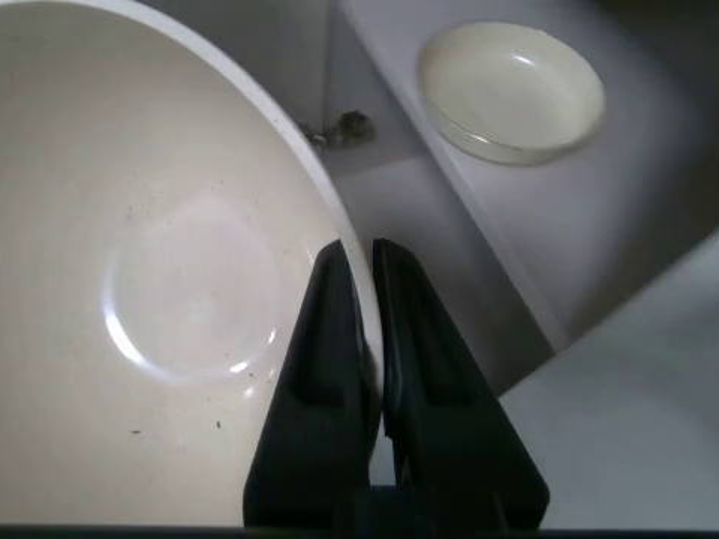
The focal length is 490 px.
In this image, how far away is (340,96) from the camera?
552 millimetres

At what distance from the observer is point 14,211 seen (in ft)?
0.47

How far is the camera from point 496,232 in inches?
13.69

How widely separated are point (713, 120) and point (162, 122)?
422 mm

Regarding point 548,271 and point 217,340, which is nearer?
point 217,340

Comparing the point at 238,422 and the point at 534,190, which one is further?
the point at 534,190

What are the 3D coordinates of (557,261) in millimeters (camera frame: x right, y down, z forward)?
(133, -6, 338)

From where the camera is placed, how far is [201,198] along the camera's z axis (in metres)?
0.15

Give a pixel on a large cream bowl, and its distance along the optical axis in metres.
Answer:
(107, 285), 0.161 metres

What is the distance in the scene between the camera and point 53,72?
11.7cm

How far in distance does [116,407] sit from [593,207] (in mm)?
328

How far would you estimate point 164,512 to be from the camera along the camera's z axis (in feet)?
0.47

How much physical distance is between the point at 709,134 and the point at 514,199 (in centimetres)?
16.4

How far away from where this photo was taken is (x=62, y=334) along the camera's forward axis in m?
0.16

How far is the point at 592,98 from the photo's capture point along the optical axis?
38.6 cm

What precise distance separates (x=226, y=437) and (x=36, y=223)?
0.298ft

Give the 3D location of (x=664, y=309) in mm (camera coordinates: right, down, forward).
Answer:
(117, 15, 196)

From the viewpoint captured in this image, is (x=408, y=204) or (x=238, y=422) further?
(x=408, y=204)
